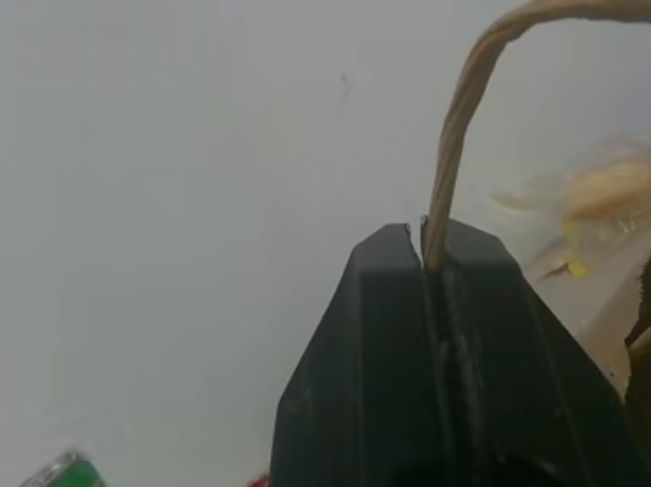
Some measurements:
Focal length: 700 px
Would point (512, 299) be more than 0.1 m from the camera in this shot? True or false?
false

Would point (351, 268) be more than 0.05 m from the camera in this shot? True or false?
true

Would point (613, 178) be more than 0.8 m from the camera in this shot? True or false?
false

